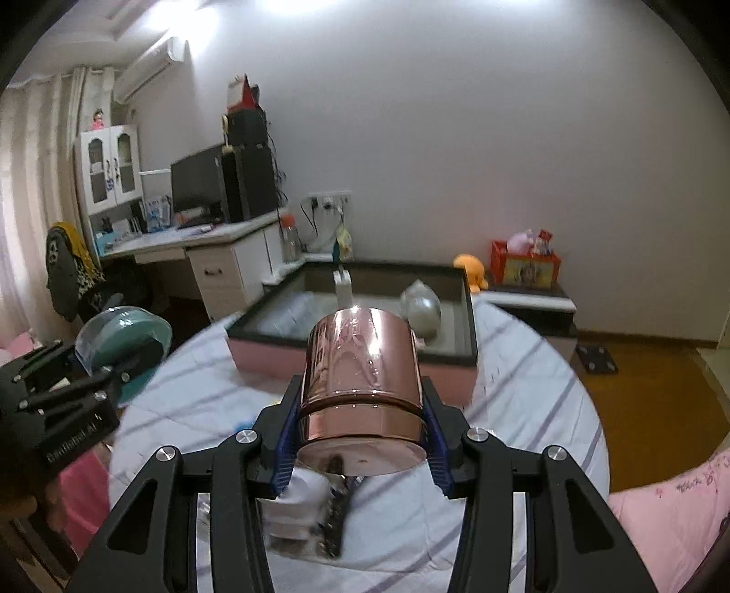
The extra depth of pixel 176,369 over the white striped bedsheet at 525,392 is 70 mm.
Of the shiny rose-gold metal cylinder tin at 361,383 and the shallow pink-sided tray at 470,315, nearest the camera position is the shiny rose-gold metal cylinder tin.
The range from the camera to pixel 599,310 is 1218 mm.
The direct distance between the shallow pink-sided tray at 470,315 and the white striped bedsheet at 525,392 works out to 106 mm.
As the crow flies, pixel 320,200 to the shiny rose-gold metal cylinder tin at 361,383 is 1447 mm.
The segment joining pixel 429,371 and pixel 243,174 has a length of 1249 mm.
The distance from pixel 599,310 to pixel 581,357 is 333 mm.
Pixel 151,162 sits 1517 mm from the camera.
